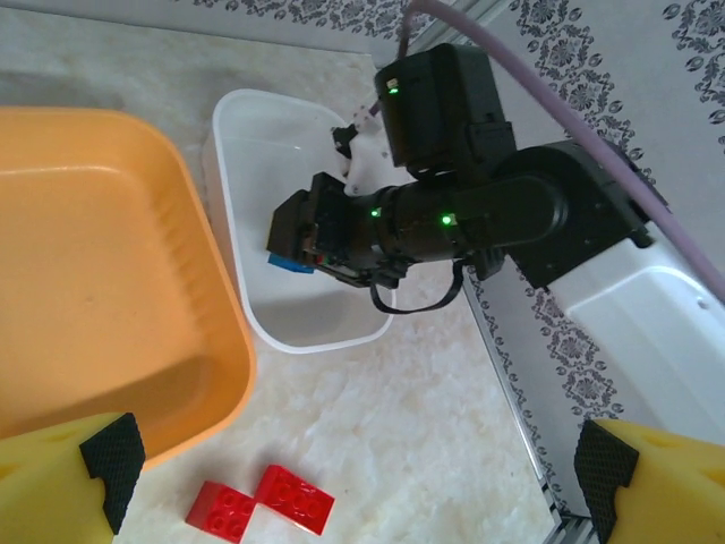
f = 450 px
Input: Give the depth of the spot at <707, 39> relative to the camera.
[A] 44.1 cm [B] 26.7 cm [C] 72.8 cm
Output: A
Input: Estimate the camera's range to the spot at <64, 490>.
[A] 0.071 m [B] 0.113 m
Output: A
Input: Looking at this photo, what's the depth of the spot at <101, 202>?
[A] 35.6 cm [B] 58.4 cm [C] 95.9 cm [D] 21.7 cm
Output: A
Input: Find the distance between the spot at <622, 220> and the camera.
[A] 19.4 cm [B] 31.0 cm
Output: A
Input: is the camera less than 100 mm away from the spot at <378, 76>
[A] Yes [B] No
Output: B
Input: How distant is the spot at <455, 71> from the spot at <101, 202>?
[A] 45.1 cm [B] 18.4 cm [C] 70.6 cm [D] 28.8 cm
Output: D
